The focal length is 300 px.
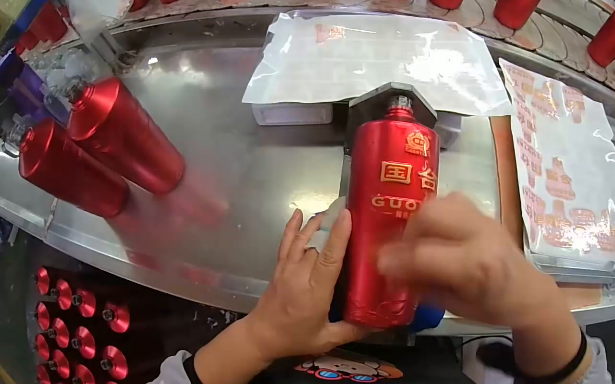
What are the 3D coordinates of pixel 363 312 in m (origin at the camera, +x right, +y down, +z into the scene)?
(0.046, 0.103, 0.236)

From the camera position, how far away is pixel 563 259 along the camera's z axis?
0.299m

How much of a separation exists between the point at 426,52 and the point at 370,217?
0.281m

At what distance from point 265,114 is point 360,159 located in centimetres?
18.1

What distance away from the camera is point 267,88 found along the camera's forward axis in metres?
0.350

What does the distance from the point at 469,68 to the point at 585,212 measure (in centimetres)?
31.2

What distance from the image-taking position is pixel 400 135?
0.777 feet

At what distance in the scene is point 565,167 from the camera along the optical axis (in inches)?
14.01

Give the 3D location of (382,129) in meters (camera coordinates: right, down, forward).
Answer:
(0.068, -0.057, 0.259)

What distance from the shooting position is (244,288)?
1.106 feet

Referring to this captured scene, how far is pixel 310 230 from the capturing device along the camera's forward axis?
0.913 ft

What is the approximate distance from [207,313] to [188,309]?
0.171 feet

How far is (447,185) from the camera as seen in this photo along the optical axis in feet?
1.203

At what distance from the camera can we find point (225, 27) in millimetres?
496

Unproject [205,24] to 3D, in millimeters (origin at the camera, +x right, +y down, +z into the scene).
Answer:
(-210, -329, 494)

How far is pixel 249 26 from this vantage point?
0.485 metres
